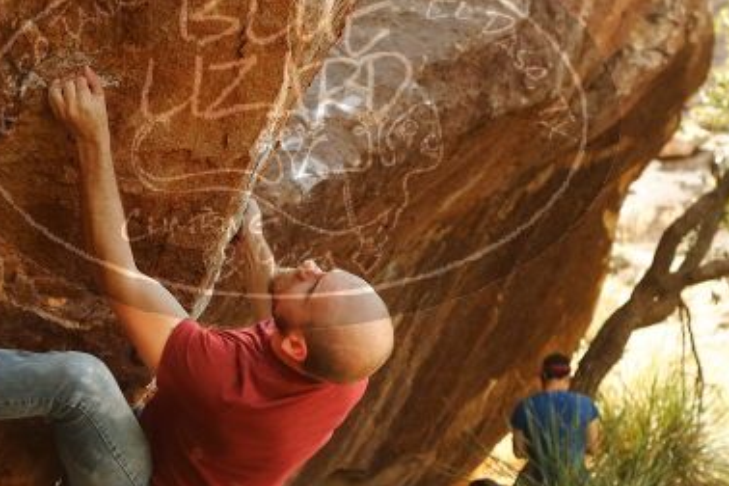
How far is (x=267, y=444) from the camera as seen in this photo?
14.7 ft

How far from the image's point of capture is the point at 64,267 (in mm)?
4773

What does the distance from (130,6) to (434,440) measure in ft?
22.0

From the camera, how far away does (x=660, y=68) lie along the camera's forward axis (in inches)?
373

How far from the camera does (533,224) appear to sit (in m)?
9.87

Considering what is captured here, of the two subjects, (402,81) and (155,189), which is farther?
(402,81)

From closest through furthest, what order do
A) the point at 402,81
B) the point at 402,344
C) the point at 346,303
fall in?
the point at 346,303
the point at 402,81
the point at 402,344

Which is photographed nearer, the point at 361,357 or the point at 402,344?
the point at 361,357

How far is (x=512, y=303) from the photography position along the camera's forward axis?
34.4 ft

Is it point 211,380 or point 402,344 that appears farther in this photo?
point 402,344

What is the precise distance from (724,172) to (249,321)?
668 centimetres

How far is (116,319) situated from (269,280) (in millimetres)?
482

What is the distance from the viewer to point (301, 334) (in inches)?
168

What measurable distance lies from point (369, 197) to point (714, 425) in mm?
6421

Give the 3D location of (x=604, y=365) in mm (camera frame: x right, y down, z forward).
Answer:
(1573, 804, 12284)

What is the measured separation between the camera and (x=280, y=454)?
14.9 ft

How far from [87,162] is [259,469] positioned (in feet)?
2.82

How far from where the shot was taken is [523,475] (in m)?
10.7

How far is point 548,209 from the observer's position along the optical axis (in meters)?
9.42

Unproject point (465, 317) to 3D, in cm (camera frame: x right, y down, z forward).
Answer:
(55, 40, 1009)

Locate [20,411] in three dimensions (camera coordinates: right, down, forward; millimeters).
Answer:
(-817, 400, 4385)

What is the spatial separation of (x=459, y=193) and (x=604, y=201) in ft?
7.72

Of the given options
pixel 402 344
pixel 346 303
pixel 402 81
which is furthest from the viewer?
pixel 402 344
